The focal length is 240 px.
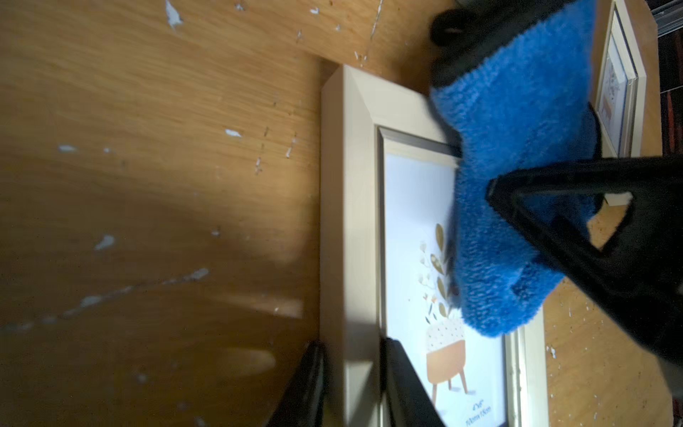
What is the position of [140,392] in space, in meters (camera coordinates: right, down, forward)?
(-0.061, 0.050, 0.071)

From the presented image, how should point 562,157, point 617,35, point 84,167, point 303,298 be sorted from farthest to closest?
point 617,35 → point 562,157 → point 303,298 → point 84,167

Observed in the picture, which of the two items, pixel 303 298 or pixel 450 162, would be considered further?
pixel 450 162

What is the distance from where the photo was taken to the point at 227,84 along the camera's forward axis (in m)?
0.086

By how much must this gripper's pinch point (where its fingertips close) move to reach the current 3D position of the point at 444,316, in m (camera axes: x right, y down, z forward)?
(0.050, -0.002, 0.025)

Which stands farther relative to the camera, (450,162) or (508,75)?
(450,162)

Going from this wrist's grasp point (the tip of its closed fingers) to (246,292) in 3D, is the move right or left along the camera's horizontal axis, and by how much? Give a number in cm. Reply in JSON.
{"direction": "left", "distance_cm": 3.6}

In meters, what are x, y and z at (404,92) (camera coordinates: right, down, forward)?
(0.026, -0.050, 0.105)

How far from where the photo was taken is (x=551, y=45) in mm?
100

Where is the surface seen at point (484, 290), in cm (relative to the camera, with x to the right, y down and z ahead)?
(6.8, 3.5, 11.7)

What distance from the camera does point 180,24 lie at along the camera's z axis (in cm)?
8.0

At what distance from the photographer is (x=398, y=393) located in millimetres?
68

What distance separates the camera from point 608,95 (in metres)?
0.286

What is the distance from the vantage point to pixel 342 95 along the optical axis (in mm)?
91

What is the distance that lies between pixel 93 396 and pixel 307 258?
70 millimetres

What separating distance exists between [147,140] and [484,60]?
0.410 ft

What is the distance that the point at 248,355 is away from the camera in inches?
3.36

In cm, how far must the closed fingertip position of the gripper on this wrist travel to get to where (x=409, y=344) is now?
3.2

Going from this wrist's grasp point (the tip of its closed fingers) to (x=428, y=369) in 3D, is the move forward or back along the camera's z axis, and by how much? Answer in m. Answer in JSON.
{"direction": "forward", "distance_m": 0.019}

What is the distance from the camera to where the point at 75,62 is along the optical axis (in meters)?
0.067

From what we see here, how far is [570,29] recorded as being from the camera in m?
0.100

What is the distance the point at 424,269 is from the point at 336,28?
0.369 feet

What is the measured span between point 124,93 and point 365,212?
8.4 centimetres

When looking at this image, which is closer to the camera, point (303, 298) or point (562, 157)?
point (303, 298)

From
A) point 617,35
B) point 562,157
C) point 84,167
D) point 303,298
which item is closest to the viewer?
point 84,167

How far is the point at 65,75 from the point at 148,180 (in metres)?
0.032
